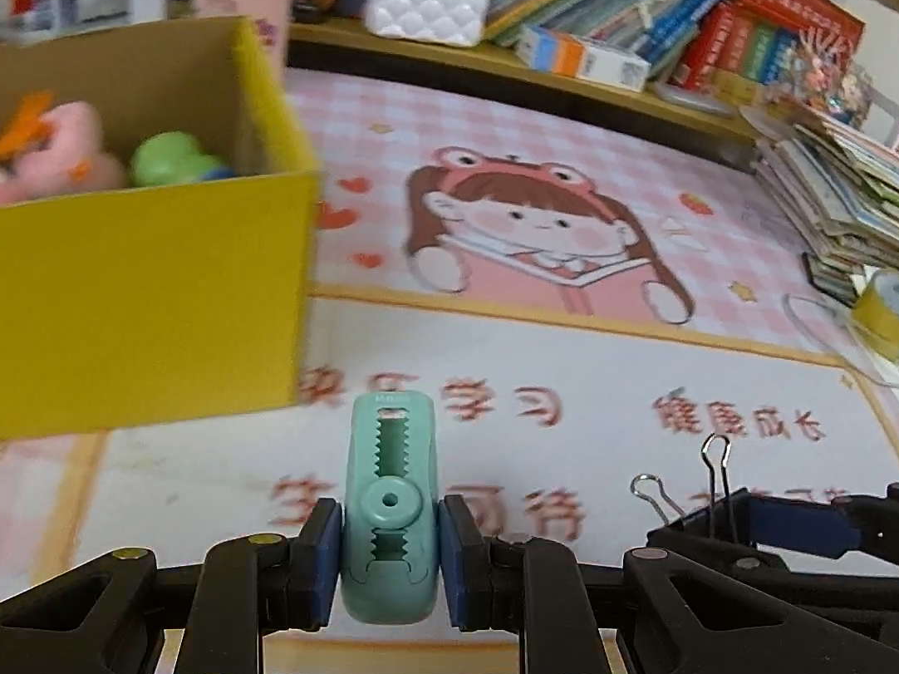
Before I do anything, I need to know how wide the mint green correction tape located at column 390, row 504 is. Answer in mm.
21 mm
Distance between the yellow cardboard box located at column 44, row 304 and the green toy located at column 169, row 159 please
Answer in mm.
178 mm
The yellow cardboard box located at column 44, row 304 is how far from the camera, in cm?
19.0 cm
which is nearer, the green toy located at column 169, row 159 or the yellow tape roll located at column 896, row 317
the green toy
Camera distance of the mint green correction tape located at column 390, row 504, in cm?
13.6 cm
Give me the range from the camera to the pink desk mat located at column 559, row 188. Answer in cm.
48.6 cm
